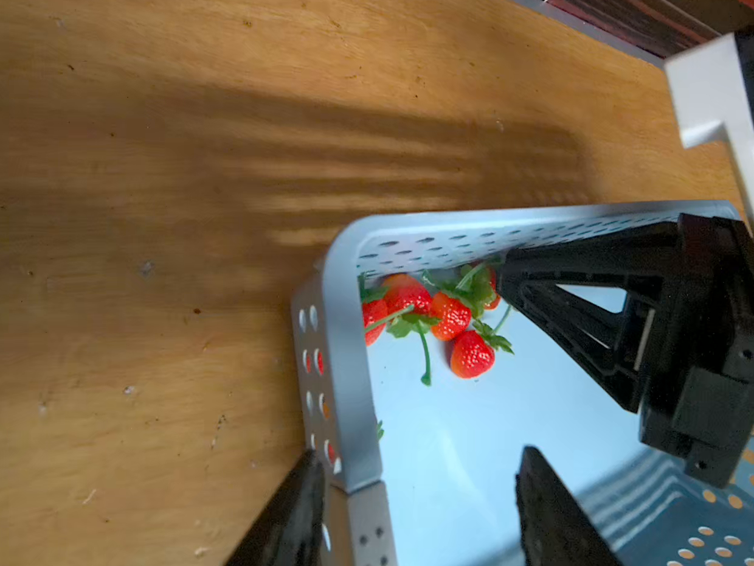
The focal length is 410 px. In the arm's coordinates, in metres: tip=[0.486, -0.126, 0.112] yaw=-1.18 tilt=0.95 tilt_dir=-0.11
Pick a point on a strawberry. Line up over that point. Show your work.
Strawberry: at (449, 308)
Where the gripper would land: (365, 452)
Error right in the image ≈ 0.079 m
Error up in the image ≈ 0.051 m
Image right, in the arm's axes = (cos(yaw), sin(yaw)) = (cos(-1.18), sin(-1.18)) = (0.381, -0.925)
Image up, in the arm's axes = (-sin(yaw), cos(yaw)) = (0.925, 0.381)
Move = error right × image right + error up × image up = 0.079 × (0.381, -0.925) + 0.051 × (0.925, 0.381) = (0.077, -0.054) m
Goal = tip + move = (0.486, -0.126) + (0.077, -0.054) = (0.563, -0.180) m
Length of the move = √(0.077² + (-0.054)²) = 0.094 m
Already lined up (within 0.02 m)? 0.094 ≥ 0.02, so no
